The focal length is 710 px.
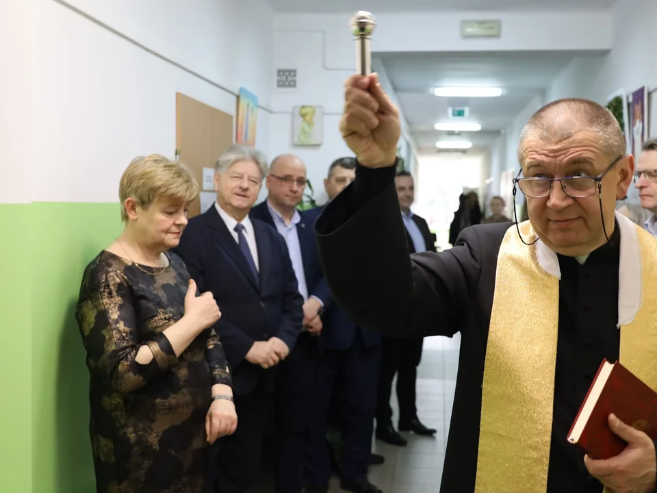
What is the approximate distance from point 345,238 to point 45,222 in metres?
1.42

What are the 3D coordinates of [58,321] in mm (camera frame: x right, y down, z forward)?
(-866, 240, 2265)

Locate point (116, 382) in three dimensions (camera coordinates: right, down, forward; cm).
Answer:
(-60, 38, 200)

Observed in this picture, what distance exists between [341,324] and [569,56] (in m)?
3.73

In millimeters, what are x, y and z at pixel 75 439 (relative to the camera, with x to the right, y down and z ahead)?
(-862, 656, 2408)

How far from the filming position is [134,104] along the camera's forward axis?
2928 mm

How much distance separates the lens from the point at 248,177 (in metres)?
3.00

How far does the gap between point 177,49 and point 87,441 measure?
1877mm

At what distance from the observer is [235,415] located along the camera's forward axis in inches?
87.3

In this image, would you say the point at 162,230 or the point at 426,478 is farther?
the point at 426,478

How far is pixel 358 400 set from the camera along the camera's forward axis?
3.66 metres

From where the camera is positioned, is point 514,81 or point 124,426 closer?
point 124,426

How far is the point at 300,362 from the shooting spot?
3372 mm

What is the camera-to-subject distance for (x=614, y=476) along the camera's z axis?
120cm

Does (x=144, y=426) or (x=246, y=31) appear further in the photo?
(x=246, y=31)

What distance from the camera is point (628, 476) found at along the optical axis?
1207mm

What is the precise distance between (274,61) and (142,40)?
282 centimetres

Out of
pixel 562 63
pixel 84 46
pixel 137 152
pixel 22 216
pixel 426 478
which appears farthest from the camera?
pixel 562 63

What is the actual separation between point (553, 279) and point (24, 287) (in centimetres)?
151

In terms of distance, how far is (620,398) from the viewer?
1.20 m

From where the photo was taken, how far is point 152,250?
7.37 feet

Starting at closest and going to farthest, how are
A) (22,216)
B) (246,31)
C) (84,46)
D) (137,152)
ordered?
1. (22,216)
2. (84,46)
3. (137,152)
4. (246,31)

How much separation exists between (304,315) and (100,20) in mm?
1573
